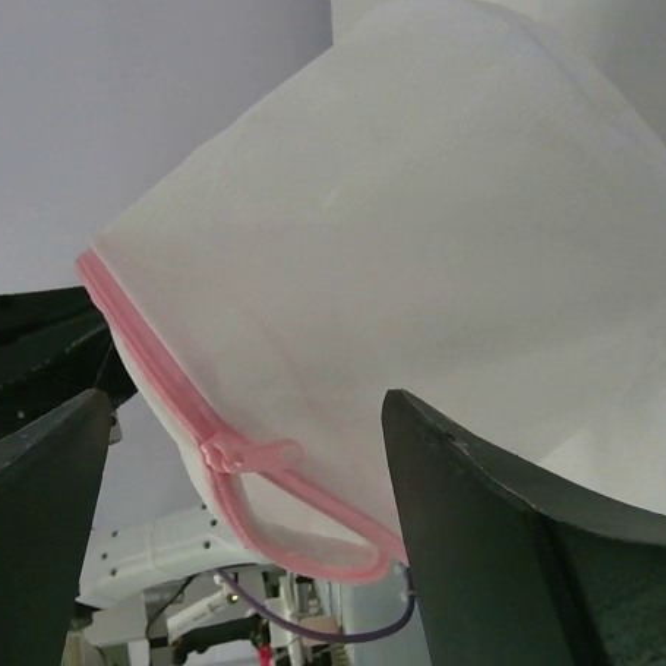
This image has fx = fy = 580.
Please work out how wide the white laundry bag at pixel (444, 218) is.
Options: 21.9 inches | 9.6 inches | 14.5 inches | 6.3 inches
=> 6.3 inches
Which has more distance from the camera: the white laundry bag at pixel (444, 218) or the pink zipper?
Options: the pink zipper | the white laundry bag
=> the white laundry bag
